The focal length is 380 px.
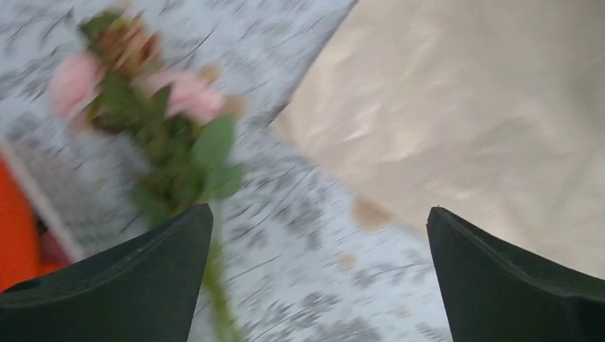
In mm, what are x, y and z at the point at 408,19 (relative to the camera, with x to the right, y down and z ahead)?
(102, -144, 351)

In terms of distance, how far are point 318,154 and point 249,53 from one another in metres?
0.116

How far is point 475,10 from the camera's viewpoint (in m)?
0.348

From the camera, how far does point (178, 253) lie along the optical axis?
11.8cm

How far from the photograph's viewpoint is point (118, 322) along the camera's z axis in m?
0.085

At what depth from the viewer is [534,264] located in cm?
8.6

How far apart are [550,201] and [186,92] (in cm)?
33.3

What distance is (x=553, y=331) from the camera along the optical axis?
0.217ft

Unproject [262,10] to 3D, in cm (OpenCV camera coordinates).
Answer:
(-3.7, -15.3, 35.9)

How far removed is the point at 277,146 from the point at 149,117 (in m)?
0.109

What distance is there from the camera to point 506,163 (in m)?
0.335

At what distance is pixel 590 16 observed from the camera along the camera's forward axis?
34.5 centimetres

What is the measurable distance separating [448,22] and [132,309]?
0.359 meters

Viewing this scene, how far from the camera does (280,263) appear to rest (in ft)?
1.109

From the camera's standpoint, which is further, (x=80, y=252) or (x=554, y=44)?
(x=554, y=44)

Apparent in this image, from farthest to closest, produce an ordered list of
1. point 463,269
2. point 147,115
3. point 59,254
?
point 147,115 → point 59,254 → point 463,269

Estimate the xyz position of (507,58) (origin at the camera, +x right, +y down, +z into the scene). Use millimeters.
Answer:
(195, -107, 343)

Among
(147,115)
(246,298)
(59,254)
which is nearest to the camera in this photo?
(59,254)

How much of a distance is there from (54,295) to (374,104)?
12.19 inches

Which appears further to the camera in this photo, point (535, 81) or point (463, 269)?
point (535, 81)

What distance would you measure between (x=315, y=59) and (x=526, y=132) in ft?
0.686

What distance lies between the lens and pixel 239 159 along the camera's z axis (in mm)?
347

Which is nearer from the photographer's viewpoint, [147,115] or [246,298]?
[147,115]
